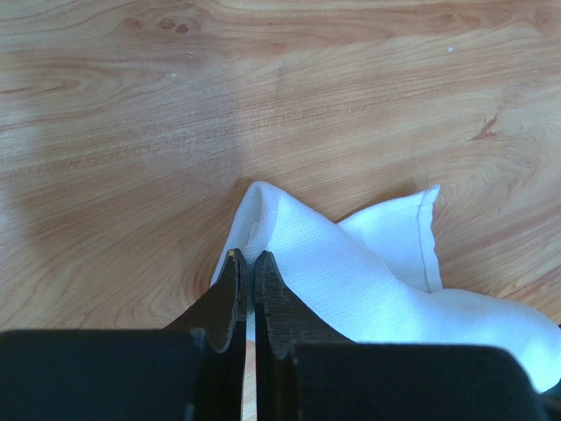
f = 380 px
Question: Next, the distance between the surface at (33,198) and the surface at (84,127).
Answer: approx. 2.9 centimeters

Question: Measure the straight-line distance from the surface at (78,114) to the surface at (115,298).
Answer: approx. 6.9 centimeters

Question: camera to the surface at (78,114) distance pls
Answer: approx. 12.0 centimeters

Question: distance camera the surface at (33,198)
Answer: approx. 11.8 centimeters

